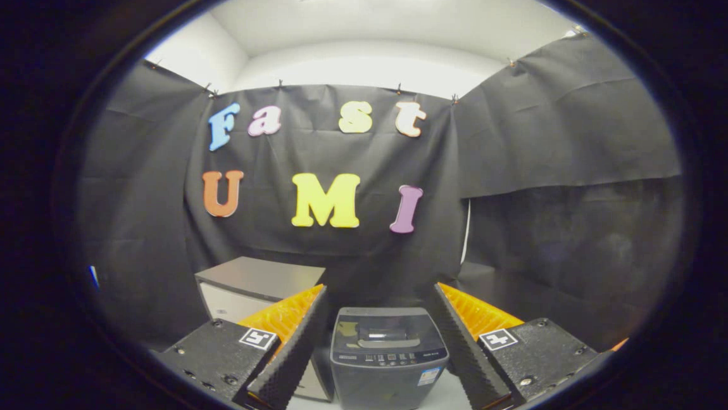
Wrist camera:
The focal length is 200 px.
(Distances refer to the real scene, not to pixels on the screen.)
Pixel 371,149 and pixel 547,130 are 33.7 inches apart.
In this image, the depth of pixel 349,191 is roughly 40.4 inches.
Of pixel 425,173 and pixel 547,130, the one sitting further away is pixel 425,173.
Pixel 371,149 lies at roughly 41.6 inches from the camera.
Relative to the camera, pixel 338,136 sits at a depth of 40.9 inches.
